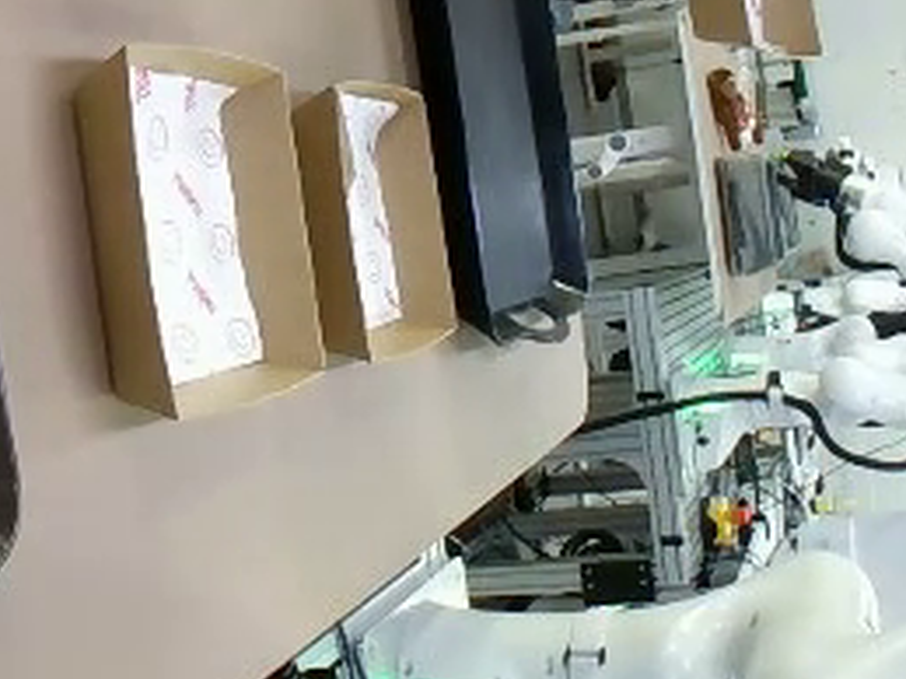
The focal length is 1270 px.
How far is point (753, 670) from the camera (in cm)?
98.2
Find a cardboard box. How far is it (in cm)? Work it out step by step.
Location: (425, 320)
Edges: (353, 80), (394, 354)
Span in pixels = √((394 - 353)² + (354 - 80)²) = 277 px
Actual span ≈ 15.6 cm
Distance = focal length × actual span / span in pixels = 1270 × 15.6 / 277 = 71.5 cm
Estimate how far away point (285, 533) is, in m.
0.59
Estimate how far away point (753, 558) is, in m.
2.88
